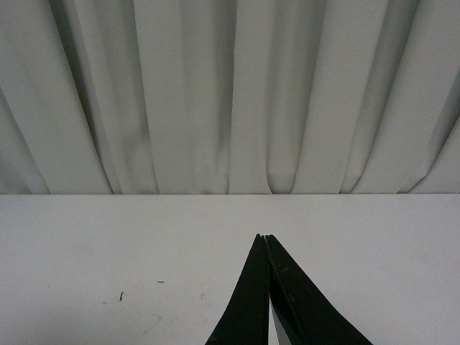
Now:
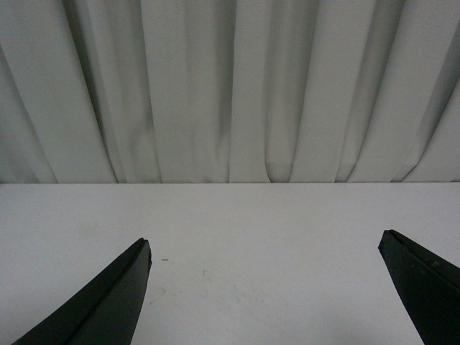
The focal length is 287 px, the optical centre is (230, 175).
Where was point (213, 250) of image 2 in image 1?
[212, 270]
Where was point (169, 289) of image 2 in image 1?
[165, 316]
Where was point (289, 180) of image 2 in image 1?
[291, 192]
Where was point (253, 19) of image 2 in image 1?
[255, 24]
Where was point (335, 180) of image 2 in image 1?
[339, 192]
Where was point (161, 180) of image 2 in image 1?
[158, 191]
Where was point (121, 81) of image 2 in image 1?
[114, 89]
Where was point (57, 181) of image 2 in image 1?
[49, 192]
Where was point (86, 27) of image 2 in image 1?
[76, 33]
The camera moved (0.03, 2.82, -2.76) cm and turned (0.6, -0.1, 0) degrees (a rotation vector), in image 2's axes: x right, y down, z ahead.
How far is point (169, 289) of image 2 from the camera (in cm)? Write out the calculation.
Match in image 1: (165, 316)
Lens distortion: small
With the camera's turn undone = (165, 316) rotated by (-0.6, 0.1, 0) degrees = (165, 320)
Parallax in y = 320 - 289 = 31 px
Pixels from centre = 320 - 175 = 145 px
Depth = (focal length * move down - pixels from centre * move ahead) / parallax = (287 * 2.82 - 145 * (-2.76)) / 31 = (809.34 - (-400.2)) / 31 = 1209.54 / 31 = 39.0 cm
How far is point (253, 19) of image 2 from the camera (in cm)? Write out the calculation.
Match in image 1: (255, 24)
Lens distortion: small
With the camera's turn undone = (255, 24) rotated by (-0.6, 0.1, 0) degrees = (255, 28)
Parallax in y = 28 - 19 = 9 px, too small to triangulate
Depth: about 41.8 cm
